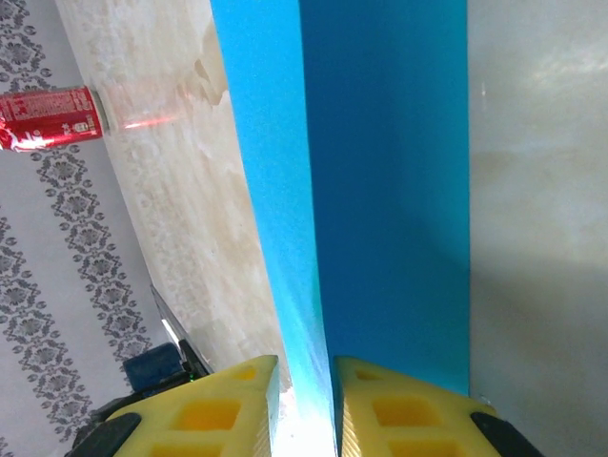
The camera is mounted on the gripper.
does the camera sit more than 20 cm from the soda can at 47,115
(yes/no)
yes

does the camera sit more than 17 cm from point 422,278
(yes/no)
no

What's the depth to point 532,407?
7.5 cm

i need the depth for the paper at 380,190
7.3 cm

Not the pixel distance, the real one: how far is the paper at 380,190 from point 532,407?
5.4 cm

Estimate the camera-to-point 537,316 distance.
6.8 cm

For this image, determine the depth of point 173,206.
30.4 cm

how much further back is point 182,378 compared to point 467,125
44.2 cm

